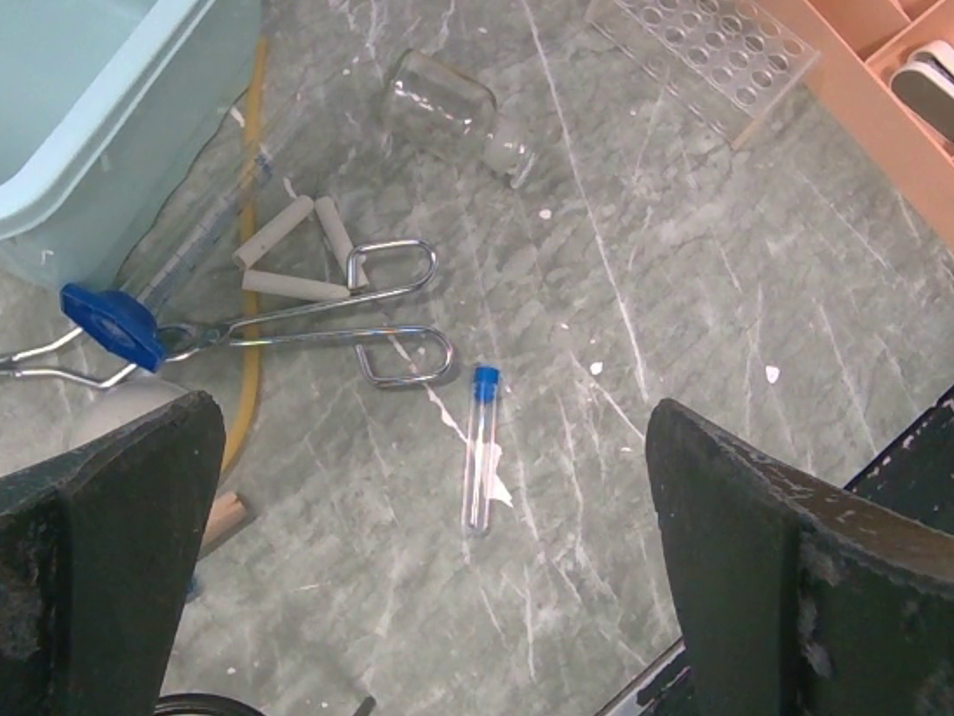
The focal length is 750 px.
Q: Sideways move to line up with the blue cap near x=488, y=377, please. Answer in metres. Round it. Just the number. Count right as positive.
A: 0.02
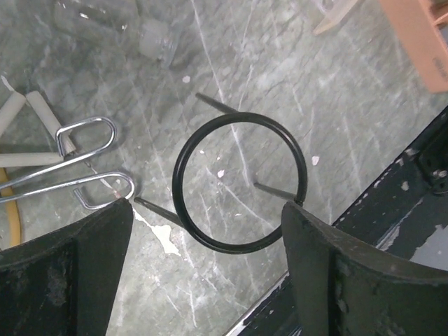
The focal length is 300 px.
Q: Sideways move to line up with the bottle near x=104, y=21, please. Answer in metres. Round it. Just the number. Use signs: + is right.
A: -0.09
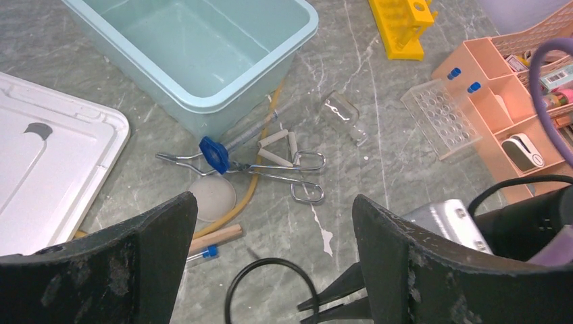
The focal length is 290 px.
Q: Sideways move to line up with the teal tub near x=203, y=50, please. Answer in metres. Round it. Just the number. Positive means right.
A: -0.13
